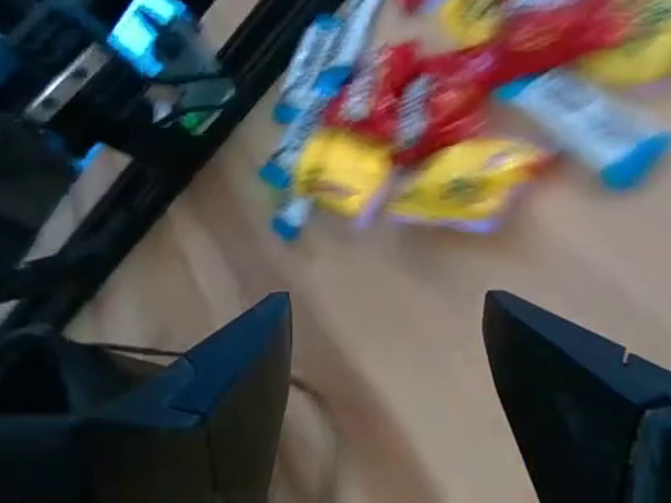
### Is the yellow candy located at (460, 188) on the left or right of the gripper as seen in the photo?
Confirmed: right.

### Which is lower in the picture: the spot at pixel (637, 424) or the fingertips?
In the picture, the spot at pixel (637, 424) appears lower than the fingertips.

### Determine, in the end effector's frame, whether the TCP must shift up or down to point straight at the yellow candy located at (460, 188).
To aim directly at the yellow candy located at (460, 188), the end effector must shift, in its own frame, down.

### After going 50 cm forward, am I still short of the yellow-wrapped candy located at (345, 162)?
no

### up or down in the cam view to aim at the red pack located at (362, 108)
The answer is up.

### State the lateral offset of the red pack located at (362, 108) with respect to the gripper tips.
Roughly 0.2 cm to the left.

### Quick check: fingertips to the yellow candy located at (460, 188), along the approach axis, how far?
About 17.1 cm.

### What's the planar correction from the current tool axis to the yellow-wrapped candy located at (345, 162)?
The gripper should go 1.4 cm to the left and 2.1 cm down.

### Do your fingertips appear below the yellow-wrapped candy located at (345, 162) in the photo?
Yes.

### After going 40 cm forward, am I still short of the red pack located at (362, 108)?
no

